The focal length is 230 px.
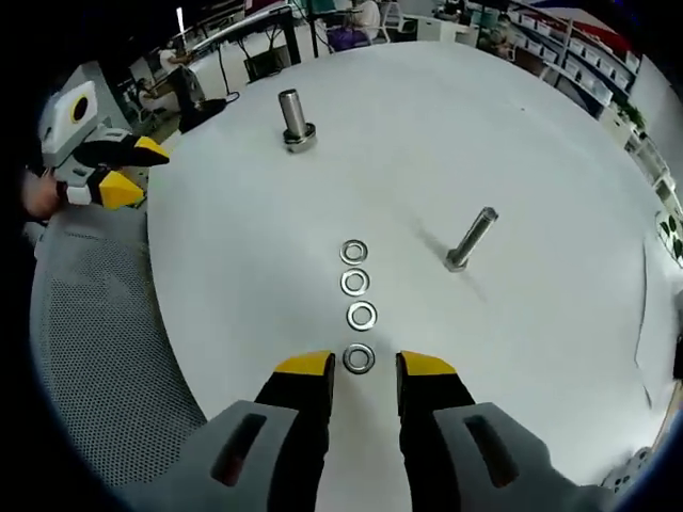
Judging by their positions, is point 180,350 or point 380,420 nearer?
point 380,420

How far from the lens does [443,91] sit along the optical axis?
279mm

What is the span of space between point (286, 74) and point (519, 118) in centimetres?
48.0

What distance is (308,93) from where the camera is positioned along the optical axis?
29.3cm

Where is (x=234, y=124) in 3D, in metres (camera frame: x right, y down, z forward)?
(-0.194, -0.208, 0.276)

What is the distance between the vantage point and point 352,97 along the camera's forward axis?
0.890 feet

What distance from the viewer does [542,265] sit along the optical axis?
14.4cm

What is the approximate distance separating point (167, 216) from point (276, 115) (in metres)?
0.204

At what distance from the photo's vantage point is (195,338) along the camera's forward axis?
0.137 meters

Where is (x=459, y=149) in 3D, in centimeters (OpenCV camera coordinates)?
(11.1, -11.3, 20.6)

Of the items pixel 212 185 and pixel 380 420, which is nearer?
pixel 380 420

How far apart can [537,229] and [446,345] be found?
0.458 feet

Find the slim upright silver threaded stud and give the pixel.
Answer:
(470,239)

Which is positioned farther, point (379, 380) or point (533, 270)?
point (533, 270)

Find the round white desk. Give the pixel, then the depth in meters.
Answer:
(534, 148), 0.212 meters

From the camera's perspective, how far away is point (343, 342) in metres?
0.134

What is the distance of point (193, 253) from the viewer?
6.79 inches

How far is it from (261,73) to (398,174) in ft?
1.578

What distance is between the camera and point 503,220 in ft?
0.541
